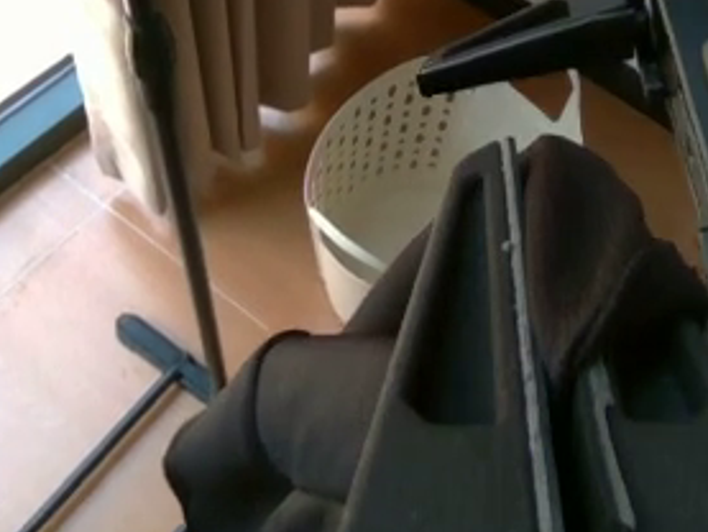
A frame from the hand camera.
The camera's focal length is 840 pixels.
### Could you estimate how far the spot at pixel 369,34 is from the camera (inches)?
64.0

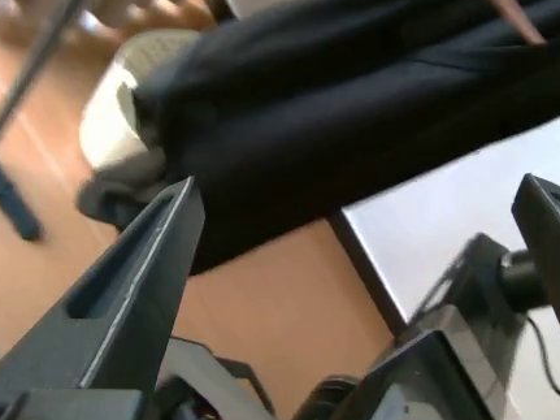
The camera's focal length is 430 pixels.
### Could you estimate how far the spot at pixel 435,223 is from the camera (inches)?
56.5

